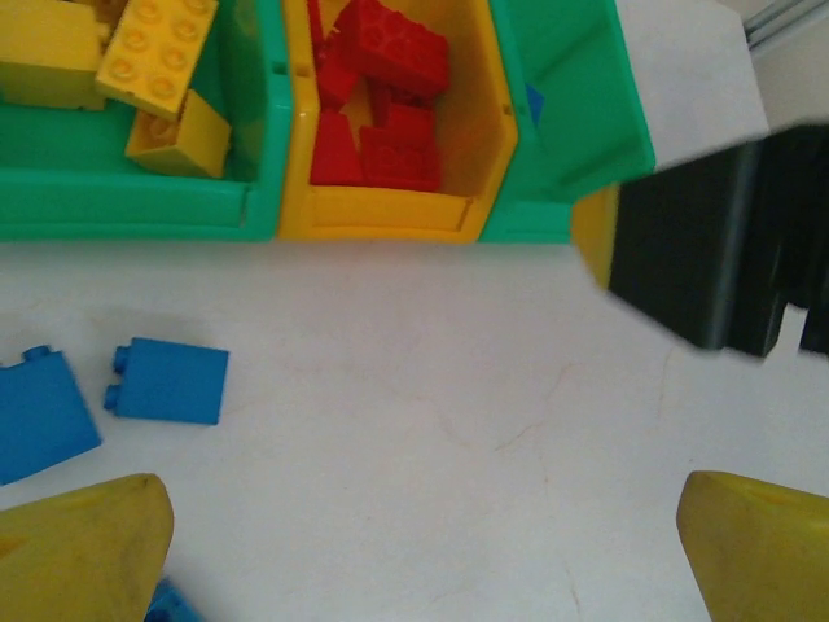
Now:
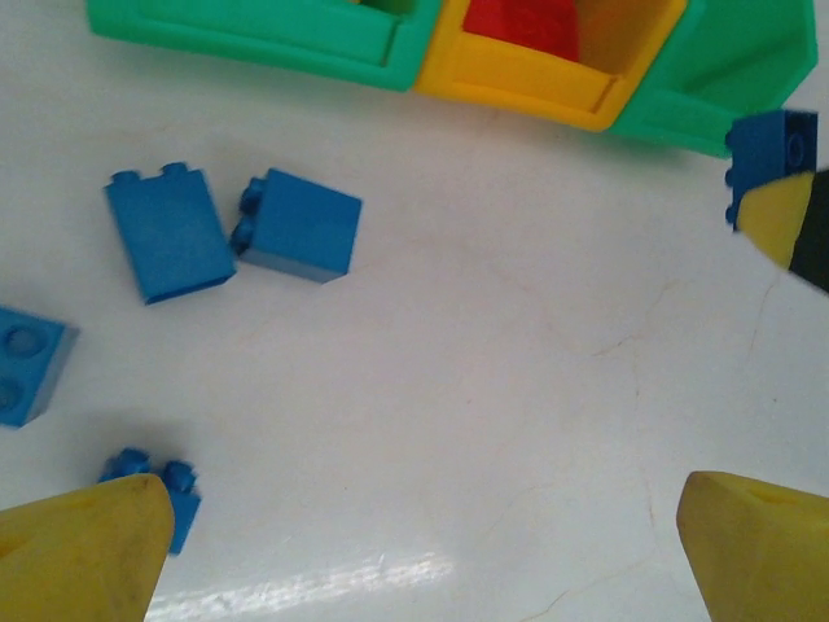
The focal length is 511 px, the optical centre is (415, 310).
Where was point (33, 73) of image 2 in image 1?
out of view
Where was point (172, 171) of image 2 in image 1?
[33, 356]
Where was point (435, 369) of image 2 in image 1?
[330, 492]
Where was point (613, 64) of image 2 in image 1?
[468, 188]
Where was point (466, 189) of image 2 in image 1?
[348, 313]
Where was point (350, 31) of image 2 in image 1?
[203, 203]
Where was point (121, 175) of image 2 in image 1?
out of view
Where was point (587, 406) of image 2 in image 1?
[494, 501]
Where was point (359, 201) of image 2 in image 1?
[226, 352]
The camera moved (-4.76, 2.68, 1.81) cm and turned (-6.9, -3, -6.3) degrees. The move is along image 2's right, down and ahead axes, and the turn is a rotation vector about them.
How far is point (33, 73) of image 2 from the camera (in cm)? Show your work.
Match in image 1: out of view, so can't triangulate
Depth by eye ≈ 18.2 cm
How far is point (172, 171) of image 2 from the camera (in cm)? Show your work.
Match in image 1: (33, 356)
Lens distortion: small
Corrected for the turn = (33, 356) rotated by (6.9, 3, 6.3) degrees = (73, 255)
Disparity in x = 73 − 172 = -99 px
Pixels from centre = 73 − 415 = -342 px
Depth = (focal length × move right − pixels from centre × move ahead) / disparity = (511 × (-4.76) − (-342) × 1.81) / (-99) = (-2432.36 − (-619.02)) / (-99) = -1813.34 / (-99) = 18.3 cm
